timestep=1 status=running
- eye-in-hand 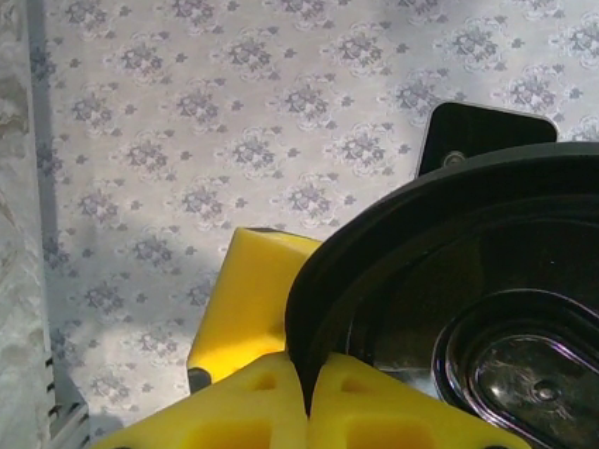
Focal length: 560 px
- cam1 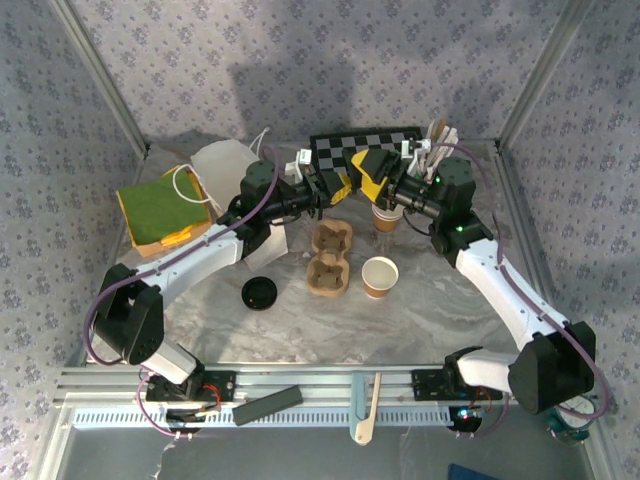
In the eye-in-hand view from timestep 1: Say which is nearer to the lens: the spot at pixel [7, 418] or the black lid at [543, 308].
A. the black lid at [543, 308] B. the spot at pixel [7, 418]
A.
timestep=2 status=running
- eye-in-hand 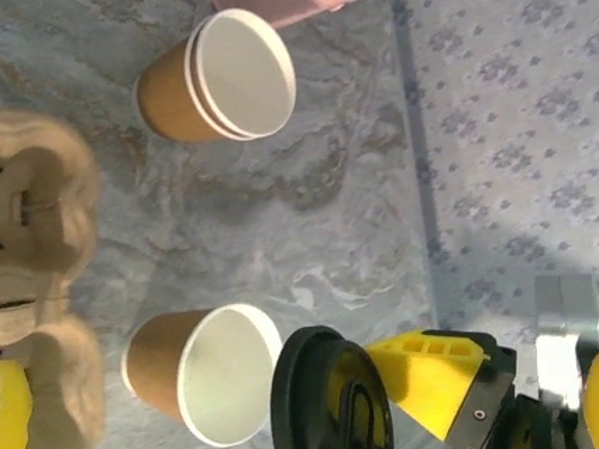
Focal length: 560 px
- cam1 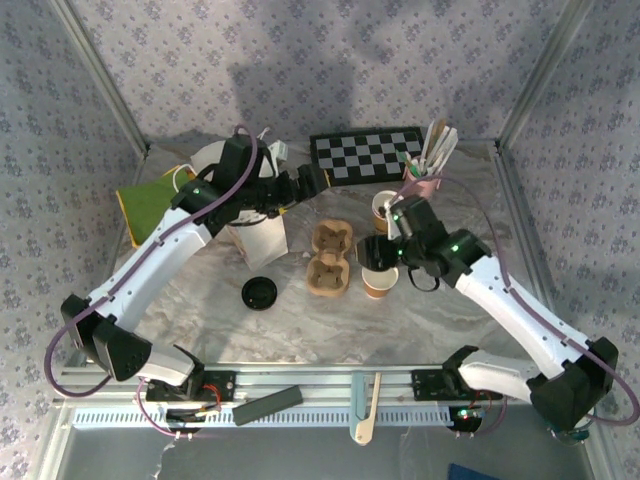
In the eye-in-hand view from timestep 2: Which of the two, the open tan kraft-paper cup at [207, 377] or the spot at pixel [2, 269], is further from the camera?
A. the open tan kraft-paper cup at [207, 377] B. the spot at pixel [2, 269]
A.
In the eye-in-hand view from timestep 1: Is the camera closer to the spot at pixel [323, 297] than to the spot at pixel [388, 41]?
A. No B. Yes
B.
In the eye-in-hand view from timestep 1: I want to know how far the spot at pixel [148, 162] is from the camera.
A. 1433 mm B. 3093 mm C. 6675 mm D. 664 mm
D.
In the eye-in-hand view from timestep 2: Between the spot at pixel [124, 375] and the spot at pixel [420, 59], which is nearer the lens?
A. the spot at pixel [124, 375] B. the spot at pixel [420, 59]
A.
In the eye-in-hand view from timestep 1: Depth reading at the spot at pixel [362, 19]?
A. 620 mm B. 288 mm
A.
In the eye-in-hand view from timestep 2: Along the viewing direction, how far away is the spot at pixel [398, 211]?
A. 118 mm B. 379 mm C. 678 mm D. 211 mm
C.
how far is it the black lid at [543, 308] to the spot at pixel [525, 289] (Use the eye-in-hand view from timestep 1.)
5 mm
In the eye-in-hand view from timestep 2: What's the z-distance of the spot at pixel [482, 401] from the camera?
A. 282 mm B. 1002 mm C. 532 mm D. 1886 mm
A.
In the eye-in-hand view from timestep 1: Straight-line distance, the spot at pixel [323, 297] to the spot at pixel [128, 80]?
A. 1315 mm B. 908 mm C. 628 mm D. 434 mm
C.
